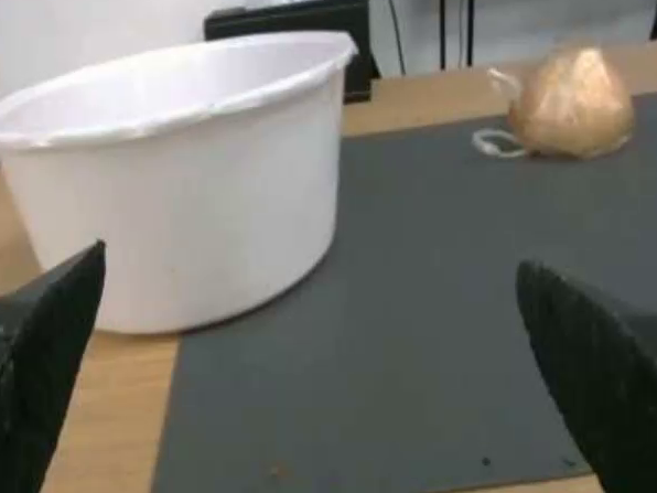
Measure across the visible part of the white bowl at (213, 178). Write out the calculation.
Actual span ~ 17.2 cm
Endpoints: (26, 226), (338, 147)
Span in the image = sqrt((338 - 26)**2 + (226 - 147)**2) = 322 px
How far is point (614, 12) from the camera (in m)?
2.839
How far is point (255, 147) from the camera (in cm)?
25.2
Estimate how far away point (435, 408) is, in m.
0.216
